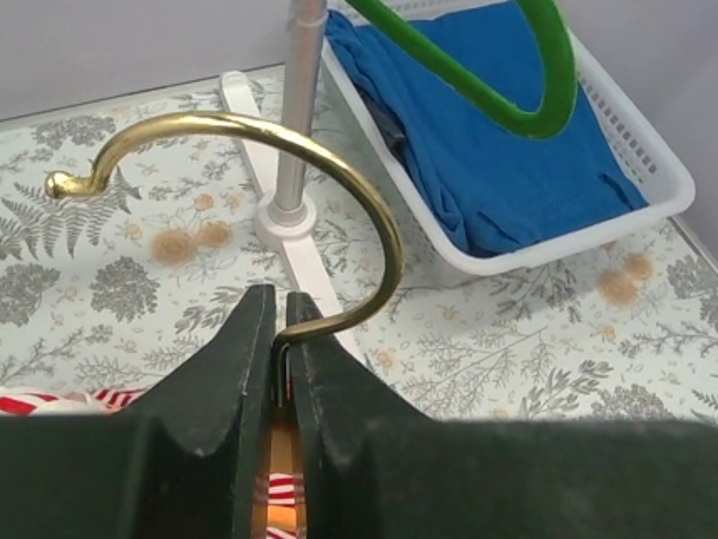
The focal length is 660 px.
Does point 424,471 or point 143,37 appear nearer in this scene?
point 424,471

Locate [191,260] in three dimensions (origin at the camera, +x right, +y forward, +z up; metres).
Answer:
(-0.152, 0.582, 0.008)

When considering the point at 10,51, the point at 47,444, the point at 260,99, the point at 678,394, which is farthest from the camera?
the point at 260,99

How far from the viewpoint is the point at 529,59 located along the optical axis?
26.39 inches

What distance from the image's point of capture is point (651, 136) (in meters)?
0.633

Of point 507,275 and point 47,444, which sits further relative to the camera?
point 507,275

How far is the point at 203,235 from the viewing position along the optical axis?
0.598 meters

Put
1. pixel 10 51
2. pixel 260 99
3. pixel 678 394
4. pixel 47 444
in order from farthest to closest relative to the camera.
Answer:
1. pixel 260 99
2. pixel 678 394
3. pixel 10 51
4. pixel 47 444

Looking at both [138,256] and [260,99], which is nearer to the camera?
[138,256]

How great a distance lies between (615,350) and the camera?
63.3 cm

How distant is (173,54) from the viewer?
0.660 meters

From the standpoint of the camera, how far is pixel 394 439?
41 mm

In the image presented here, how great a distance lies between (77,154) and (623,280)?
55.1cm

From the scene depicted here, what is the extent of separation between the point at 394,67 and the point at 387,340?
25.7 centimetres

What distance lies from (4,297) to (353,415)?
1.762 ft

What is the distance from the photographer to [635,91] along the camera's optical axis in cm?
78.2

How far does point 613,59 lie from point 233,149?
0.467 meters

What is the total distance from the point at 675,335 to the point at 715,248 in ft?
0.519

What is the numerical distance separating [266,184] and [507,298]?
0.250 m

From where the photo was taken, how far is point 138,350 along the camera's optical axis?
0.531m

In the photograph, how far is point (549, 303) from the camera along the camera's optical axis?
64.4 cm

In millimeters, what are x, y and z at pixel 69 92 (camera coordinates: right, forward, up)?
(-300, 641, 183)

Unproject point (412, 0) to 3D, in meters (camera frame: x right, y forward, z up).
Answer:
(0.057, 0.695, 0.288)
